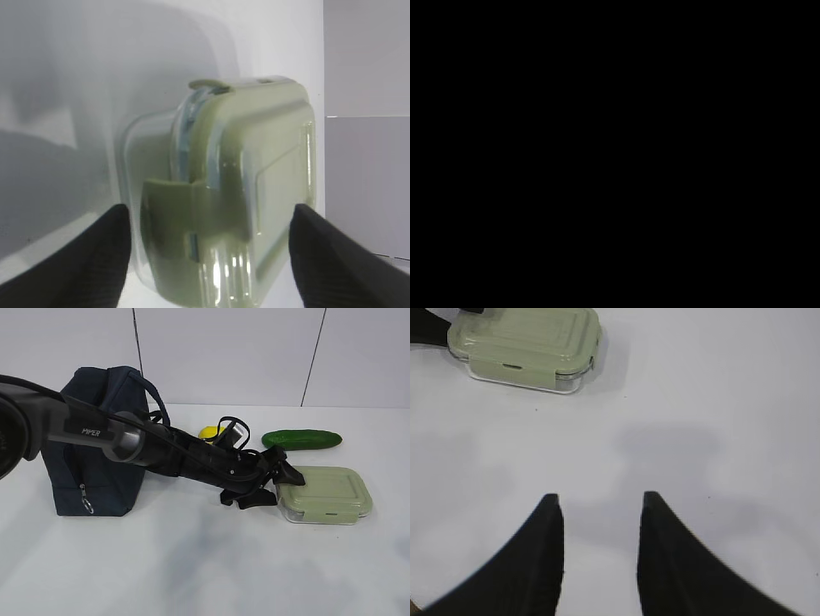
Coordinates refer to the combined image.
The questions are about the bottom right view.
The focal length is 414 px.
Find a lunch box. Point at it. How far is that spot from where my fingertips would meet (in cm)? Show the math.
Where the fingertips would meet: pixel (599, 521), depth ≈ 12.1 cm
Lunch box: pixel (529, 340), depth ≈ 41.7 cm
Ahead = object depth - fingertip depth = 41.7 - 12.1 = 29.6 cm
Right of the fingertips ≈ -7.3 cm
Down from the fingertips ≈ -11.9 cm
Total distance = √(ahead² + right² + down²) = √(29.6² + (-7.3)² + (-11.9)²) = 32.7 cm
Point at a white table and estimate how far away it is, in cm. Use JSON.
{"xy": [728, 398], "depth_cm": 46.0}
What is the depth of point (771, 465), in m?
0.412
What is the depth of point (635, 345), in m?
0.501
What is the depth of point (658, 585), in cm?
9.4
